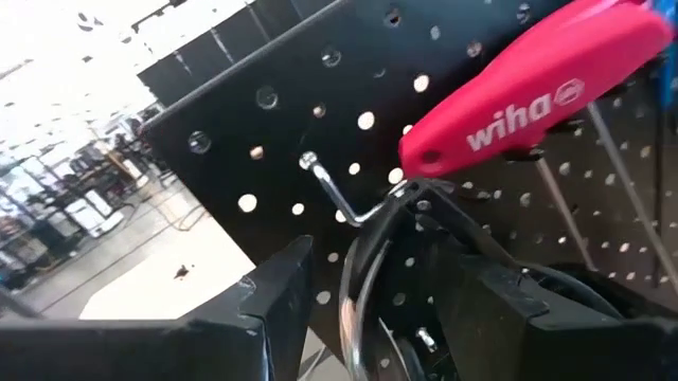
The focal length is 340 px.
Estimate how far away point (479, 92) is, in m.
0.105
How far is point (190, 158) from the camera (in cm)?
11.0
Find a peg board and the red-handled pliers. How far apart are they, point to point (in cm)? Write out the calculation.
Peg board: at (318, 73), depth ~ 11.7 cm
Red-handled pliers: at (531, 90), depth ~ 10.1 cm
Offset in the image plane ~ 6.5 cm
Depth offset = 11.7 - 10.1 = 1.6 cm
Straight-line distance = sqrt(offset in the image plane**2 + depth offset**2) = sqrt(6.5**2 + 1.6**2) = 6.7 cm
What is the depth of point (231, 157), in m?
0.115
